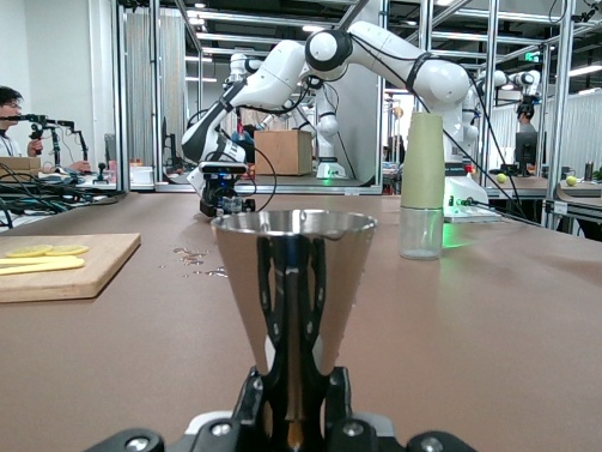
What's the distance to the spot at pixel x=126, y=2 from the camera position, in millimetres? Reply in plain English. The distance between the lens and the spot at pixel x=126, y=2 is 1687 millimetres.
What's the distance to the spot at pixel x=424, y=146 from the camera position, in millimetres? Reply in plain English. The distance between the lens and the spot at pixel x=424, y=146 is 723 millimetres.
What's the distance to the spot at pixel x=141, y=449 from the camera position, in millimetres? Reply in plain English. The distance between the lens and the spot at pixel x=141, y=449 is 111 millimetres.
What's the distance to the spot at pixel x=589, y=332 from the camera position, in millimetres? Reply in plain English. The distance between the lens and the spot at pixel x=589, y=332 is 430 millimetres.
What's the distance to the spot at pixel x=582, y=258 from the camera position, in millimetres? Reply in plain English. The distance between the lens and the spot at pixel x=582, y=258 is 755 millimetres.
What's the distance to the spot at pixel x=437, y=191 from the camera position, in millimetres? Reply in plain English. The distance between the lens and the spot at pixel x=437, y=191 is 731 millimetres.
